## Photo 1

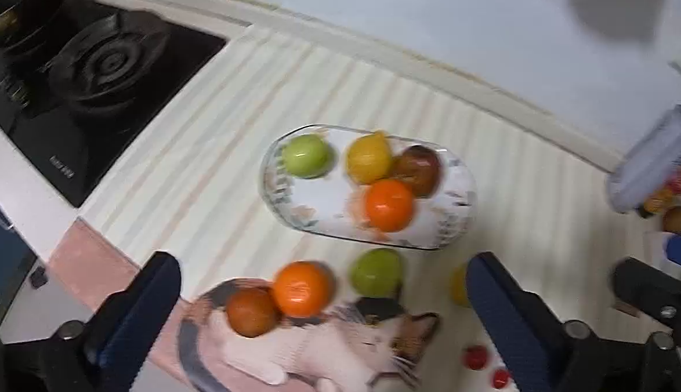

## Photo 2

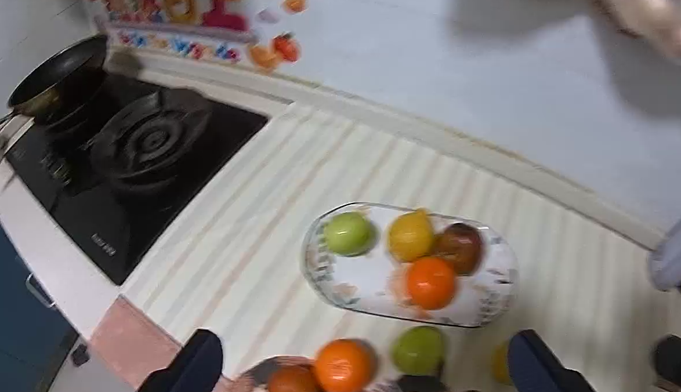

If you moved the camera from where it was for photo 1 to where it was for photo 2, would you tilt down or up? up
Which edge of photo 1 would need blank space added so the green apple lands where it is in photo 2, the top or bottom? top
